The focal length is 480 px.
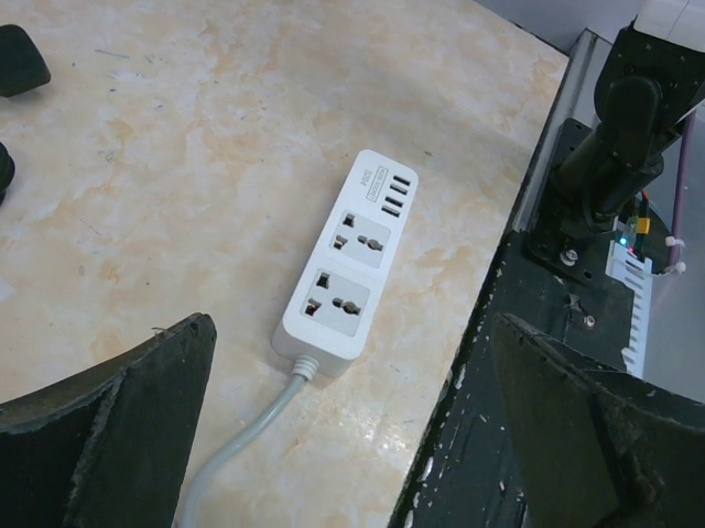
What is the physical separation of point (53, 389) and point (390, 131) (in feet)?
1.179

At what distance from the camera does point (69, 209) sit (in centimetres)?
28.7

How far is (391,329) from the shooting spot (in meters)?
0.312

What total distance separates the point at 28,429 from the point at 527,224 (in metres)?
0.388

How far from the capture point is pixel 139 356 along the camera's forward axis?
0.104m

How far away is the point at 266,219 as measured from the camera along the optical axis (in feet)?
1.068

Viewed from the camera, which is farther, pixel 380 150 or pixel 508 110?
pixel 508 110

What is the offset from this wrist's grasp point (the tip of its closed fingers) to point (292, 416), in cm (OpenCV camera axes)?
(-3.3, 6.6, 11.7)

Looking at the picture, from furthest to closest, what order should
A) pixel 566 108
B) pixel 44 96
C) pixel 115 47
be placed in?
pixel 566 108
pixel 115 47
pixel 44 96

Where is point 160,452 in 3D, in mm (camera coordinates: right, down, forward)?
(-44, 43, 108)

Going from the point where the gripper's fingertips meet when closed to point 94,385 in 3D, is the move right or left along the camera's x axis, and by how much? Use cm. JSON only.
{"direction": "left", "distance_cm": 4.8}

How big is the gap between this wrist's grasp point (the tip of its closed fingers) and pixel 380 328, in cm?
16.3

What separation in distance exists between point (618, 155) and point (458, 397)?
0.708 feet

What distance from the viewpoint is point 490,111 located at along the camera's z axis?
1.530ft

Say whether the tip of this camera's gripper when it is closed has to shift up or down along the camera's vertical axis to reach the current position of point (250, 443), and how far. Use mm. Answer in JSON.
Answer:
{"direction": "down", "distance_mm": 76}

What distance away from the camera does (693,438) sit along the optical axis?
63 mm

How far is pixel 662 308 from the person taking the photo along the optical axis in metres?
0.393

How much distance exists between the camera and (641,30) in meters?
0.309

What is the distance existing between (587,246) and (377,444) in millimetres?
246

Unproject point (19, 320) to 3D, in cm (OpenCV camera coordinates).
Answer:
(-17.6, 3.0, 24.8)

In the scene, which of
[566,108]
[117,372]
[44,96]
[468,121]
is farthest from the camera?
[566,108]

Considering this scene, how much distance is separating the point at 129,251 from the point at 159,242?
18 millimetres

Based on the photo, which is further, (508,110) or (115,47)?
(508,110)

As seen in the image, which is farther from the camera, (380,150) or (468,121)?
(468,121)

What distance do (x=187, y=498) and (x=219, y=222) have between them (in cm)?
16.5

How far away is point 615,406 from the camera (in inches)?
3.20

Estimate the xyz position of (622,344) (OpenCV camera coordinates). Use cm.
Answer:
(20.3, 6.1, 35.5)
